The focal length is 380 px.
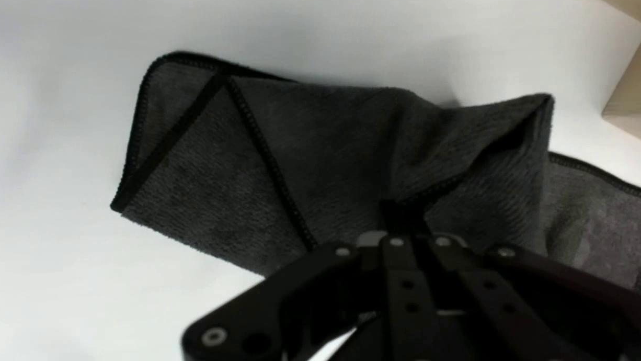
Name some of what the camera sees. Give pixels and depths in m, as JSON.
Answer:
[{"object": "white table", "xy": [66, 265], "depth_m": 0.213}, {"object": "dark grey towel", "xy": [333, 160], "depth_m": 0.195}, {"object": "tan box", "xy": [637, 91], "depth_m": 0.200}]

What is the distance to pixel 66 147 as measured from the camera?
0.20 m

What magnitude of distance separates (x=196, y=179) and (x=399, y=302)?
137mm

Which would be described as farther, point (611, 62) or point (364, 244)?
point (611, 62)

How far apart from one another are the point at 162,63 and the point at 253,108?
0.05 metres

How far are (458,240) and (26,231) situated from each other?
0.22 m

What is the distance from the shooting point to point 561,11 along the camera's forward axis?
0.678 ft

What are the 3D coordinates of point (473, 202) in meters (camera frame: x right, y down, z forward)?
(0.062, 0.009, 0.155)

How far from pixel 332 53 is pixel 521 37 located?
0.10 metres

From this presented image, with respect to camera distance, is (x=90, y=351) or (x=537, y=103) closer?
(x=537, y=103)

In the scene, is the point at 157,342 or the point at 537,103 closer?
the point at 537,103

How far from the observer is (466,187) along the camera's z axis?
0.15 m

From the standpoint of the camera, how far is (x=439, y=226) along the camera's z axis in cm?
16.2

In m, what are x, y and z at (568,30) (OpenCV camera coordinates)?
(0.135, -0.082, 0.208)

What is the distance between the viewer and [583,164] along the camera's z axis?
21.7cm

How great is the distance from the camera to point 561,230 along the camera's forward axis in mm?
213

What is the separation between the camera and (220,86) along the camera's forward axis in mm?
199

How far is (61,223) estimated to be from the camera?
209 mm
